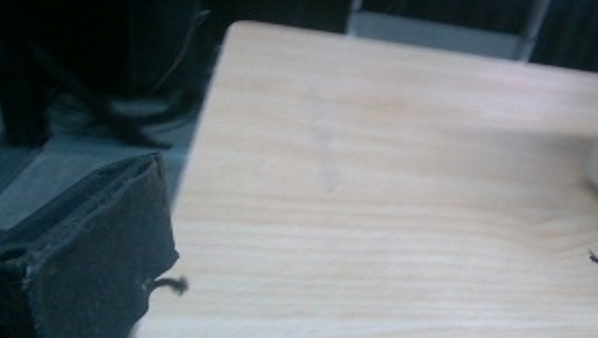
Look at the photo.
- For the surface at (535, 104) and the surface at (234, 229), whose distance to the camera is larger? Return JSON.
- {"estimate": "surface at (535, 104)"}
- Given 80 centimetres, is the surface at (375, 27) nearer the camera than that? Return JSON.
- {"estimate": false}
- How far into the scene is the surface at (318, 1), counting from the camera in centimeters? Roughly is fine. Return JSON.
- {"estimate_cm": 169}
